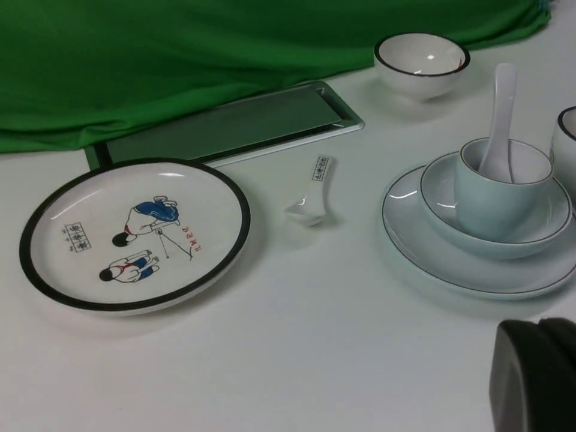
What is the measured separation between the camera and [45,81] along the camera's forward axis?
0.580 metres

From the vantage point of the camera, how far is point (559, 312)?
1.386ft

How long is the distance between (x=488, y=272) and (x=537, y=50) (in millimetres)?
473

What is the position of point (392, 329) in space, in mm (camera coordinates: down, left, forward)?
(88, -81, 415)

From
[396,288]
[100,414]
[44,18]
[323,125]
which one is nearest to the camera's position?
[100,414]

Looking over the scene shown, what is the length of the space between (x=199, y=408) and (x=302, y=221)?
180 millimetres

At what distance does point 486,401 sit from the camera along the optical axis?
1.207 ft

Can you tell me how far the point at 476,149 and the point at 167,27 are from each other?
354 mm

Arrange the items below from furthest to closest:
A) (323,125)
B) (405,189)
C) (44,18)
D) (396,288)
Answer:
(323,125), (44,18), (405,189), (396,288)

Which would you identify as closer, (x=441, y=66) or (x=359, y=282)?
(x=359, y=282)

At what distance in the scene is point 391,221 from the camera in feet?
1.572

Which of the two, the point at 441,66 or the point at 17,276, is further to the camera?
the point at 441,66

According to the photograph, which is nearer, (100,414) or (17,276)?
(100,414)

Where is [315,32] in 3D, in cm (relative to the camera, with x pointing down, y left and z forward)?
(-22.6, -3.5, 67.1)

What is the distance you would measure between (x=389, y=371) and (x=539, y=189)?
17.8 cm

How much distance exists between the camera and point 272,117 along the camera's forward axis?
638mm

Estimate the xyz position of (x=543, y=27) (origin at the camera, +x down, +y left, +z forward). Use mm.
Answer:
(-290, -393, 816)

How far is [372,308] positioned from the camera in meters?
0.431

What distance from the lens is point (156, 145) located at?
1.965 ft

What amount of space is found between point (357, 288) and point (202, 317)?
12.7 centimetres

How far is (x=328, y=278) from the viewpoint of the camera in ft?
1.496

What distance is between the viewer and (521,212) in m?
0.417

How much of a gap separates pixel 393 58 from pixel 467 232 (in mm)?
300
